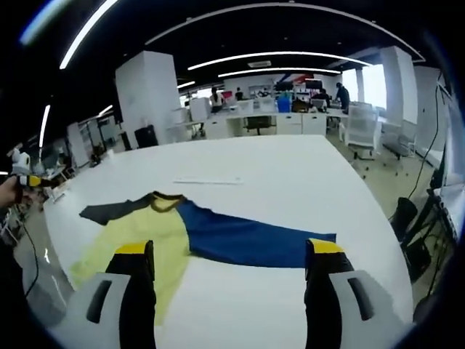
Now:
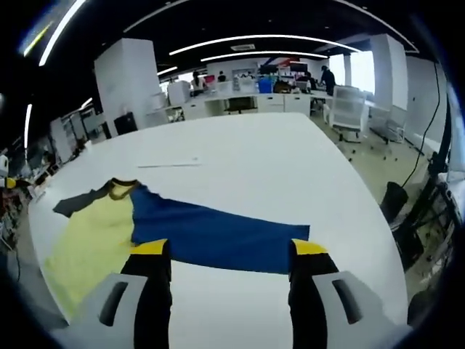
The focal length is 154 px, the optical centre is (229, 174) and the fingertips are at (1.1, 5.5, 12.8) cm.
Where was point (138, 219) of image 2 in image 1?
[191, 230]
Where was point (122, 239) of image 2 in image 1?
[176, 249]
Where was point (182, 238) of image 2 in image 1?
[233, 247]
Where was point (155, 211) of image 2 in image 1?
[209, 224]
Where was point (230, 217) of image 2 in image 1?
[273, 228]
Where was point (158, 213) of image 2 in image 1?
[212, 226]
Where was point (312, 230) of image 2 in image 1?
[337, 237]
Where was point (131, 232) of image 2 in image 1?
[187, 242]
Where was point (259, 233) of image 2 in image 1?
[294, 240]
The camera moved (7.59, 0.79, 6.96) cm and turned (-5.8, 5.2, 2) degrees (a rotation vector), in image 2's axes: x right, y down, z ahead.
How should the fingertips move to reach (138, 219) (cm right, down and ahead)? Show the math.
In image 1: (191, 230)
Lens distortion: too large to triangulate
Depth by eye ~ 28.1 cm
Right of the camera ~ -19.7 cm
Down from the camera ~ 9.6 cm
From the fingertips = (right, down, depth) - fingertips = (-19.7, 9.6, 28.1) - (1.1, 5.5, 12.8) = (-20.8, 4.1, 15.3) cm
If I closed now, would that point be between the fingertips? no
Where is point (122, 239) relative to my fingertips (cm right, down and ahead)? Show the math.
In image 1: (176, 249)
Lens distortion: too large to triangulate
Depth by eye ~ 23.5 cm
Right of the camera ~ -21.6 cm
Down from the camera ~ 13.0 cm
From the fingertips = (right, down, depth) - fingertips = (-21.6, 13.0, 23.5) - (1.1, 5.5, 12.8) = (-22.7, 7.5, 10.7) cm
If I closed now, would that point be between the fingertips? no
